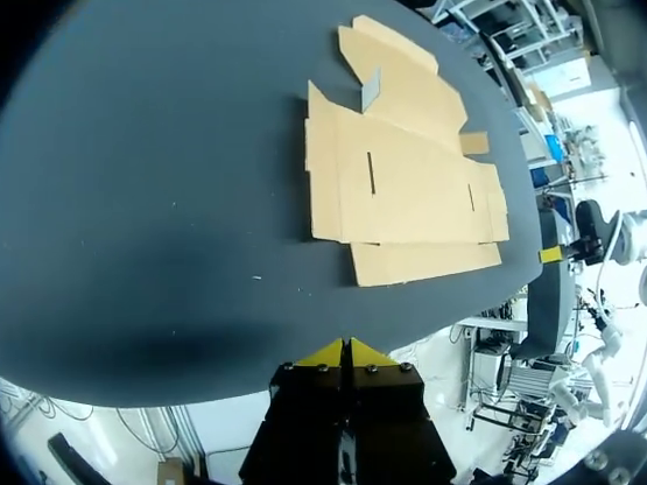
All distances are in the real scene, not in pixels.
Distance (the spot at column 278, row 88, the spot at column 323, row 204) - 12.3 cm
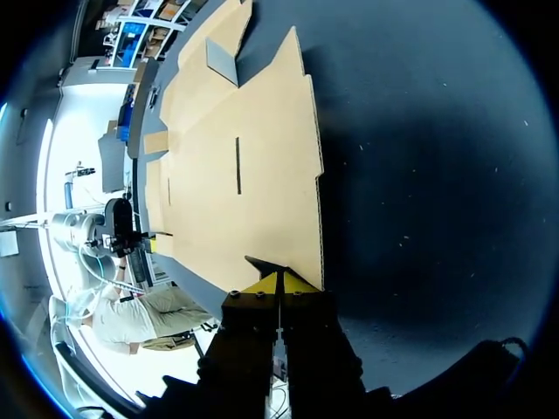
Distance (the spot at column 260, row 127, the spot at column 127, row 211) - 34.7 cm
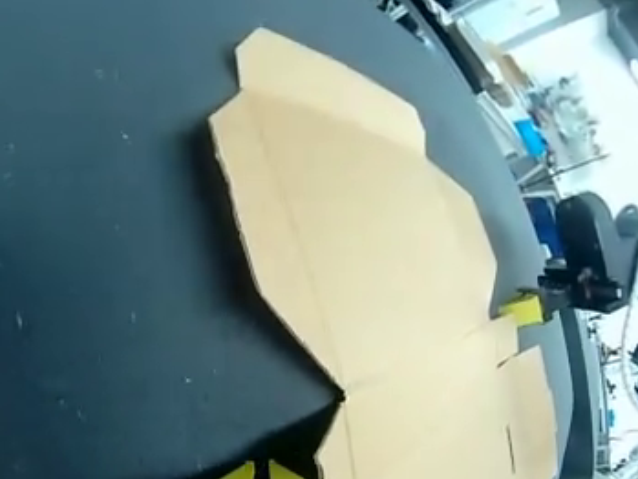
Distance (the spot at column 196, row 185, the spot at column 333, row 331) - 7.3 cm
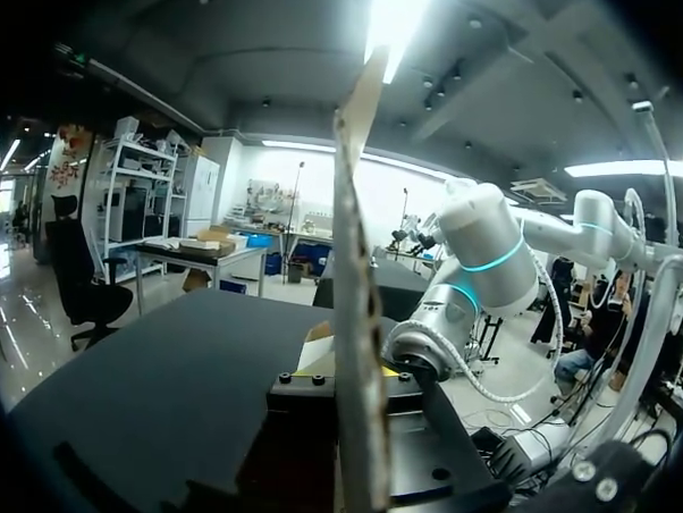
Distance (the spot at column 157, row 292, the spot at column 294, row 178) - 341.8 cm
